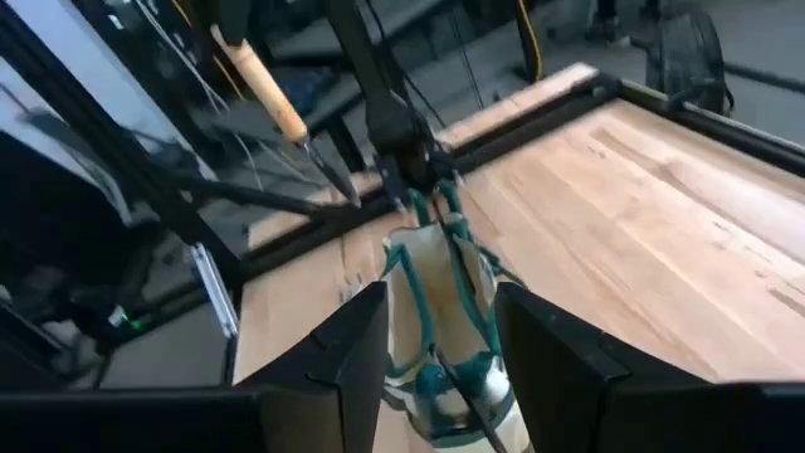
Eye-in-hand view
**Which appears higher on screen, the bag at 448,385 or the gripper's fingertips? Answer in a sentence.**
The gripper's fingertips are higher in the frame.

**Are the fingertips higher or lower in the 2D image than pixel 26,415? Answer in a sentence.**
In the 2D image, the fingertips appear higher than pixel 26,415.

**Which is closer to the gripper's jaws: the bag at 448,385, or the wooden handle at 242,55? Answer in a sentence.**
The bag is the nearer one.

